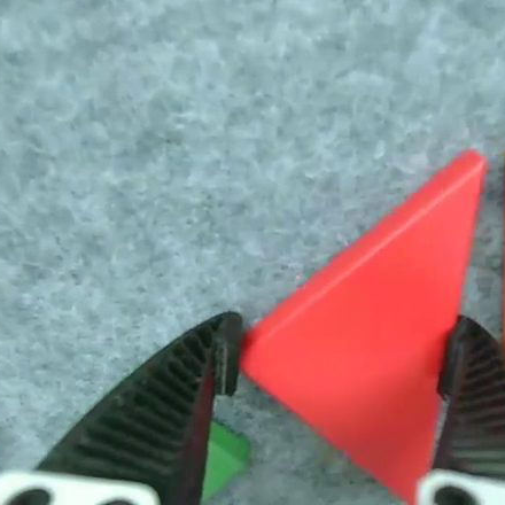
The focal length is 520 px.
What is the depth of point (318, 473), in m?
0.139
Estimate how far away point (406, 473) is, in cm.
13.2
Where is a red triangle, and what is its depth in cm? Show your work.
Position in the image: (348, 352)
Edge pixels: (289, 297), (450, 328)
Apparent span = sqrt((450 - 289)^2 + (328 - 297)^2) = 164 px
True span: about 3.5 cm
Depth = focal length * true span / apparent span = 520 * 3.5 / 164 = 11.1 cm
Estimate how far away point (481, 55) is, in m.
0.095
